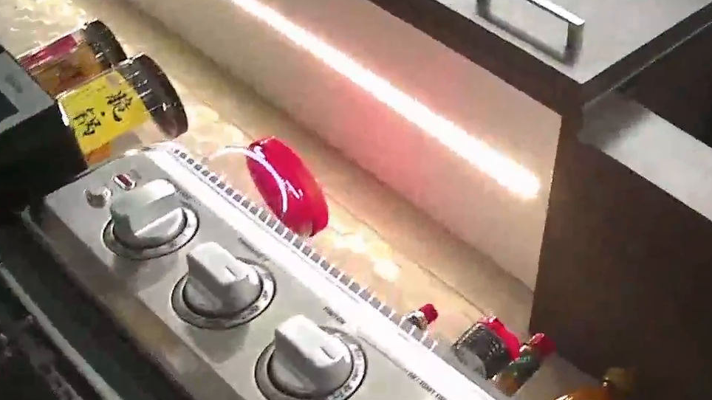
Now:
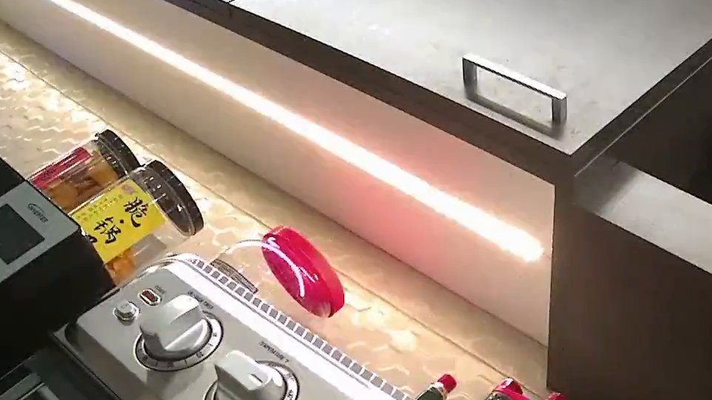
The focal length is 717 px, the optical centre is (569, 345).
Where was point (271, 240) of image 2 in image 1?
[257, 149]
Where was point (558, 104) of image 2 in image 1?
[574, 30]
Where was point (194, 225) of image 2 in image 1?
[177, 127]
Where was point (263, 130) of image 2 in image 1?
[258, 38]
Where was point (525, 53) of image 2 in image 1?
out of view
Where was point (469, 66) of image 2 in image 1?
out of view
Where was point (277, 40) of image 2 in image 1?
out of view
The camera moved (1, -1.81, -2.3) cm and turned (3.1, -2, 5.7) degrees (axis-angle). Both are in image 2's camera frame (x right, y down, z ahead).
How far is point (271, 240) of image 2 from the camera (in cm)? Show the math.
Match in image 1: (257, 149)
Lens distortion: too large to triangulate
Depth by eye ≈ 81.3 cm
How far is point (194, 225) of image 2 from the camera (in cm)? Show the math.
Match in image 1: (177, 127)
Lens distortion: too large to triangulate
Depth by eye ≈ 80.4 cm
